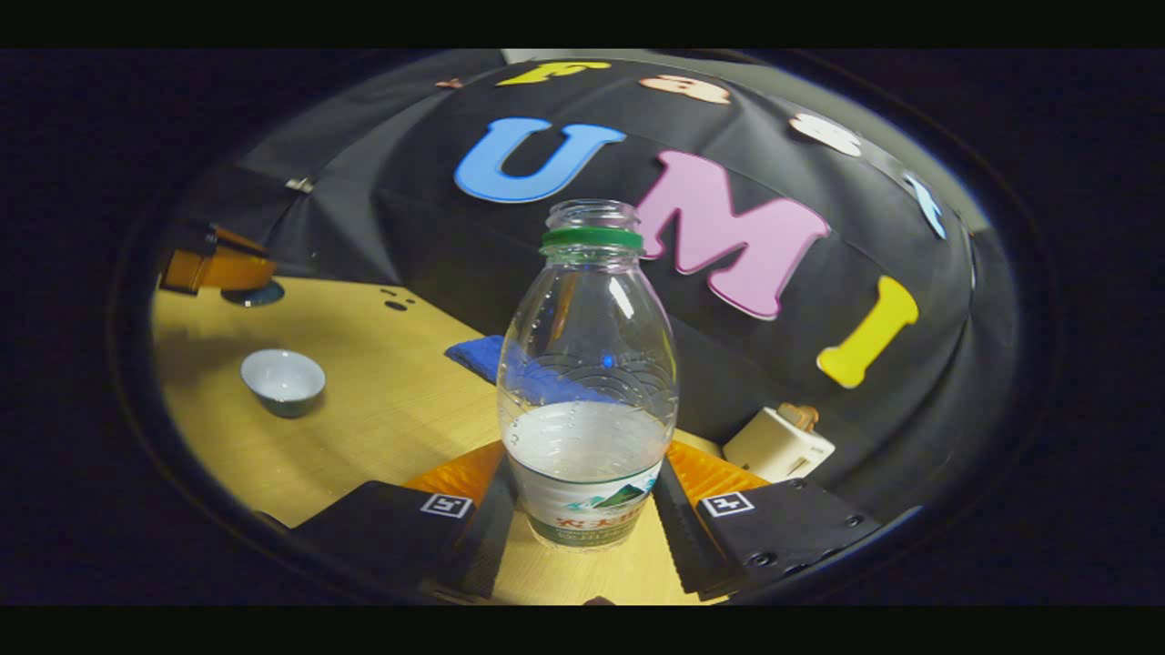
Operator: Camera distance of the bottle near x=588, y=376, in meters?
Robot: 0.09
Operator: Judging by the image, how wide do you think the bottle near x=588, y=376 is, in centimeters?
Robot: 6
